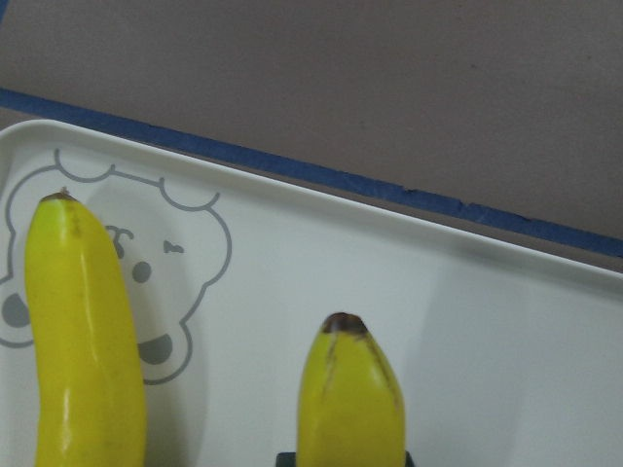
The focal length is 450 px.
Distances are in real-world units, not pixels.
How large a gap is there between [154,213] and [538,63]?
22.3cm

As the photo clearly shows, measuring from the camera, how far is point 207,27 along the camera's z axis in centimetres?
24.5

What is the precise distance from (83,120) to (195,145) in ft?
0.195

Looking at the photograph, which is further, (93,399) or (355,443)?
(93,399)

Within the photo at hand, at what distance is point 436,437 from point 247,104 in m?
0.192

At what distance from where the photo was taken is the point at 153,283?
8.72 inches

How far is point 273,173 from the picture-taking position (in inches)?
9.26

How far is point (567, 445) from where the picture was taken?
219 mm

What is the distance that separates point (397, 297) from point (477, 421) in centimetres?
7.1

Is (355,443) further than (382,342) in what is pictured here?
No

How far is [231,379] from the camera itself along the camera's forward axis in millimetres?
216

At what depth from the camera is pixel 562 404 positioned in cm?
22.2

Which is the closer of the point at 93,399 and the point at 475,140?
the point at 93,399

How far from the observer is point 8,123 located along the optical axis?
0.764 ft

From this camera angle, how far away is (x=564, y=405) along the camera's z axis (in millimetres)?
222

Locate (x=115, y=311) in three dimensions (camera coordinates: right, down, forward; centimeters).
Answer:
(-8.3, 3.2, 19.2)

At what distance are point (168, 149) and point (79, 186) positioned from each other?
4.8cm

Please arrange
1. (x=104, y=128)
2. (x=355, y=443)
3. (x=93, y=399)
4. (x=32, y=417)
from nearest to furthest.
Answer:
(x=355, y=443) < (x=93, y=399) < (x=32, y=417) < (x=104, y=128)

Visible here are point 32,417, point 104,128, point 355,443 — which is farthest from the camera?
point 104,128

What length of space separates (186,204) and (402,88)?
0.130 meters

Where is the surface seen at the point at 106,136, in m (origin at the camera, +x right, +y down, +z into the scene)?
(-0.101, -0.049, 0.223)

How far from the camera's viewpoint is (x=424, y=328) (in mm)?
225

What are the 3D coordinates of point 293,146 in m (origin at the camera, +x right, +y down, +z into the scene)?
(-0.010, -0.047, 0.238)
